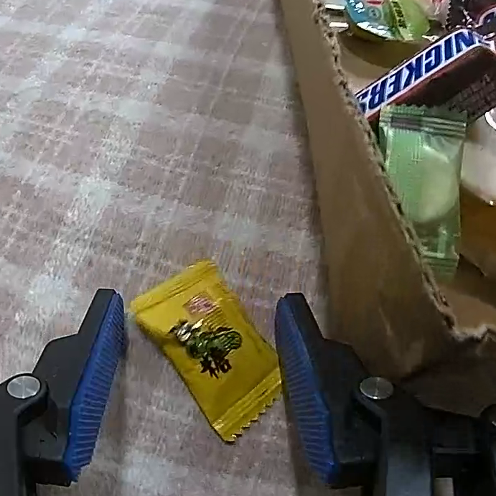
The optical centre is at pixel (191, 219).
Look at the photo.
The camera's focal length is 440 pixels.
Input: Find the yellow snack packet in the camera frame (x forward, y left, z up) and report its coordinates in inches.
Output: (4.6, 0.0, -1.3)
